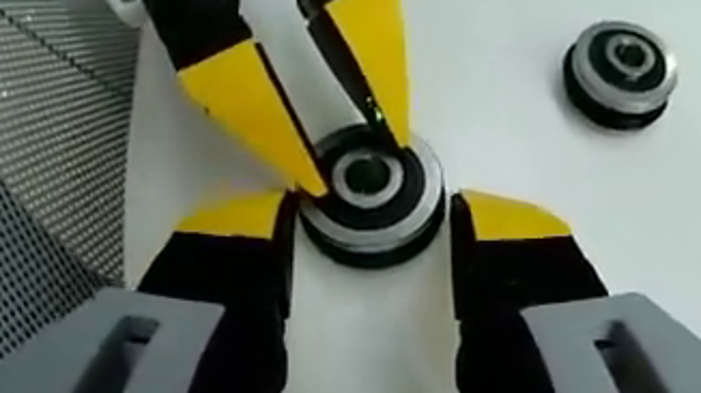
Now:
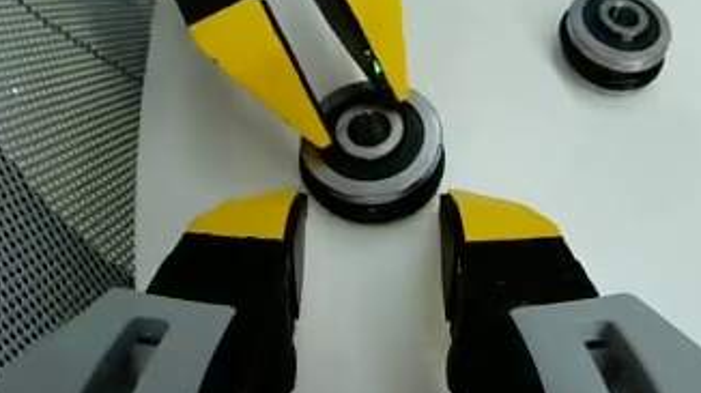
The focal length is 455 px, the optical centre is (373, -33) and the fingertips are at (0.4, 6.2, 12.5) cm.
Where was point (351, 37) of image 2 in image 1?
[351, 81]
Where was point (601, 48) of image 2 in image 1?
[606, 89]
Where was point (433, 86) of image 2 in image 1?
[434, 129]
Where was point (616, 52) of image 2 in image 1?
[621, 93]
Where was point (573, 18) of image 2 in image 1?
[578, 54]
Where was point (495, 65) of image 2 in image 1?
[497, 101]
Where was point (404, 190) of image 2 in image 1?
[402, 239]
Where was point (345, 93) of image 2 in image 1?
[343, 135]
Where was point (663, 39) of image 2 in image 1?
[668, 80]
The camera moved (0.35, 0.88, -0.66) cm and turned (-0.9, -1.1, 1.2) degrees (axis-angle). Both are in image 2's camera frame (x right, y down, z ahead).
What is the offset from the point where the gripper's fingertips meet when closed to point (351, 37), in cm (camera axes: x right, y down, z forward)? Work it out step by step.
Same point in image 1: (351, 81)
Lens distortion: small
With the camera's turn undone = (351, 81) rotated by (0.9, 1.1, -1.2) degrees = (362, 74)
Parallax in y = 74 - 37 = 37 px
Pixels from centre = 74 - (-33) = 107 px
Depth = (focal length * move down - pixels from centre * move ahead) / parallax = (455 * 0.88 - 107 * (-0.66)) / 37 = (400.4 - (-70.62)) / 37 = 471.02 / 37 = 12.7 cm
Right of the camera = (x - centre x) * depth / focal length = (351 - 373) * 12.7 / 455 = -0.6 cm
Down from the camera = (y - centre y) * depth / focal length = (37 - (-33)) * 12.7 / 455 = 2.0 cm
From the fingertips = (right, down, depth) - fingertips = (-0.6, 2.0, 12.7) - (0.4, 6.2, 12.5) = (-1.0, -4.2, 0.2) cm
Would closing now pinch that exact spot? no
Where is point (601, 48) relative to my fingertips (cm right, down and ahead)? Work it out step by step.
Same point in image 1: (606, 89)
Lens distortion: too large to triangulate
Estimated depth ~ 14.1 cm
Right of the camera ~ 7.8 cm
Down from the camera ~ 2.8 cm
From the fingertips = (right, down, depth) - fingertips = (7.8, 2.8, 14.1) - (0.4, 6.2, 12.5) = (7.4, -3.4, 1.6) cm
Would closing now pinch that exact spot? no
